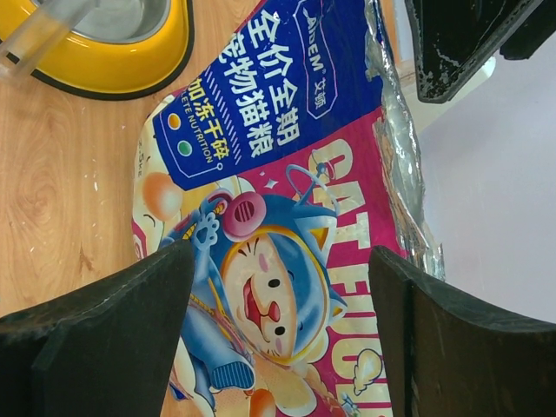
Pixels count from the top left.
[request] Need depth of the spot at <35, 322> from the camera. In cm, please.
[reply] 7
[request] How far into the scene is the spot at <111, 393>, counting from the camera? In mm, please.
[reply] 88
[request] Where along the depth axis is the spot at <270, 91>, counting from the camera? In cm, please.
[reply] 23
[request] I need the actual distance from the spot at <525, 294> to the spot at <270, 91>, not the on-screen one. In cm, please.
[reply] 48
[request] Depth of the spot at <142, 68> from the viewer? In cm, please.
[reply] 40
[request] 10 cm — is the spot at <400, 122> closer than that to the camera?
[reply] no
